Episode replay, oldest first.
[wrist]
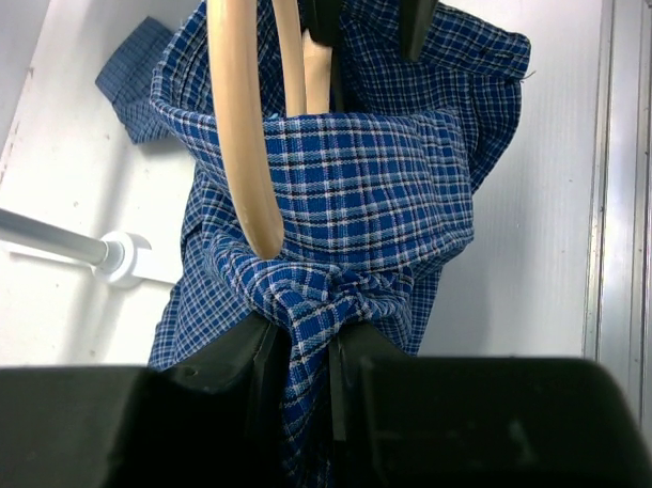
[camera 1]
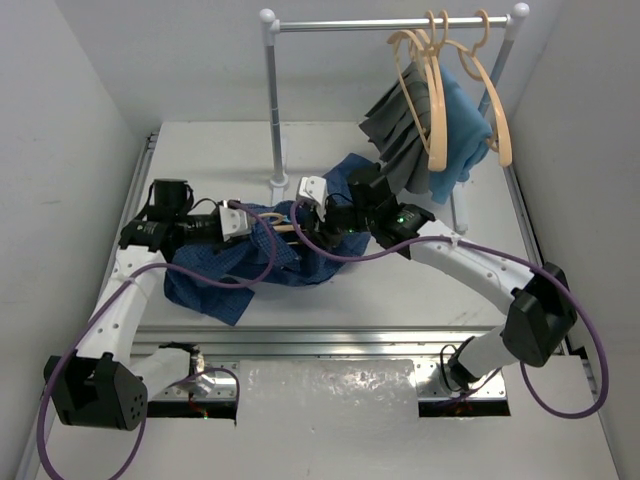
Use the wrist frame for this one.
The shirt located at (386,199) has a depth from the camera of 125 mm.
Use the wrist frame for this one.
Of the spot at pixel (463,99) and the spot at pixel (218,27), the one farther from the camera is the spot at pixel (463,99).
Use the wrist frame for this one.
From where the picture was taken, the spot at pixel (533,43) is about 365 mm away.
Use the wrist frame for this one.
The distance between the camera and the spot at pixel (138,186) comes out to 470 mm.
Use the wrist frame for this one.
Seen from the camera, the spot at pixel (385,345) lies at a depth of 88 mm.
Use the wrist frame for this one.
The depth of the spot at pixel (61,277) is 476 mm.
